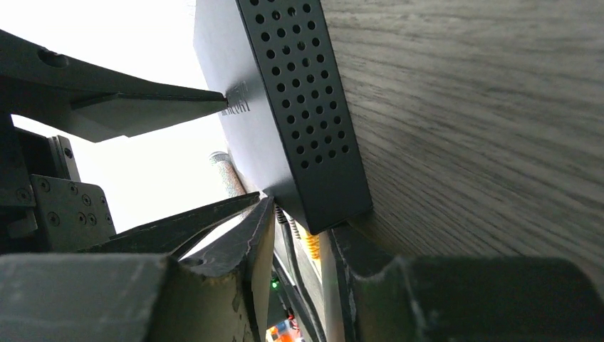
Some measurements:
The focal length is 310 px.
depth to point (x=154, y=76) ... 51.1 centimeters
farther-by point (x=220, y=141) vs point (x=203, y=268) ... 55.3 centimeters
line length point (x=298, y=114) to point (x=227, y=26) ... 4.0 centimeters
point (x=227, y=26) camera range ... 10.3 centimeters
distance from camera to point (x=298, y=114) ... 9.6 centimeters
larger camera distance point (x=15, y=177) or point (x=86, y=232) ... point (x=86, y=232)
